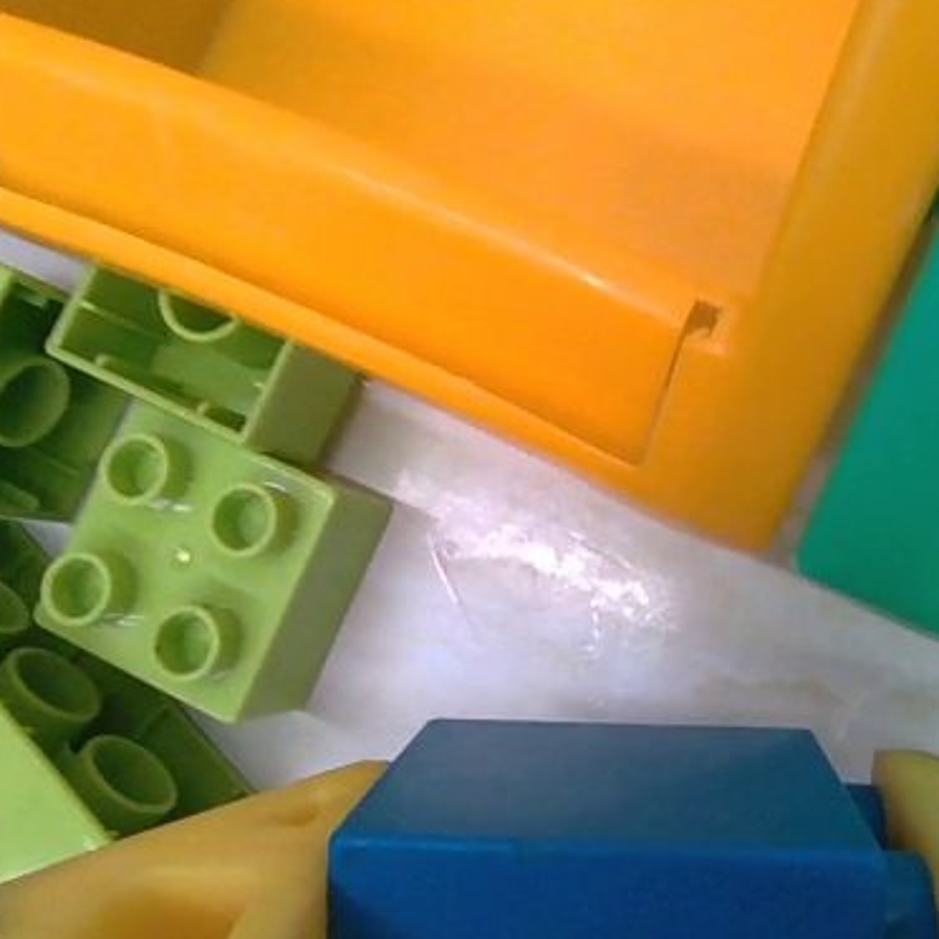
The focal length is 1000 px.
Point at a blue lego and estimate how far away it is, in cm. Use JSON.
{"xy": [538, 874], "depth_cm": 6.7}
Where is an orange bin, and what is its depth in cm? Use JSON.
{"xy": [566, 122], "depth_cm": 14.3}
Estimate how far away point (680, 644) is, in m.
0.13
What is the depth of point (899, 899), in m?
0.07
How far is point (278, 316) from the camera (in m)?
0.11
